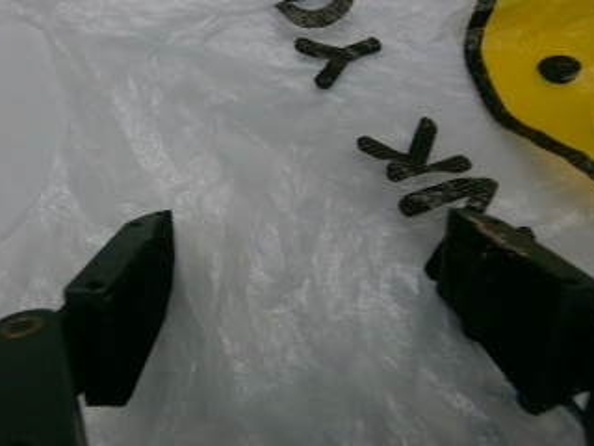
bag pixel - <268, 140>
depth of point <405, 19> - 6.2 inches
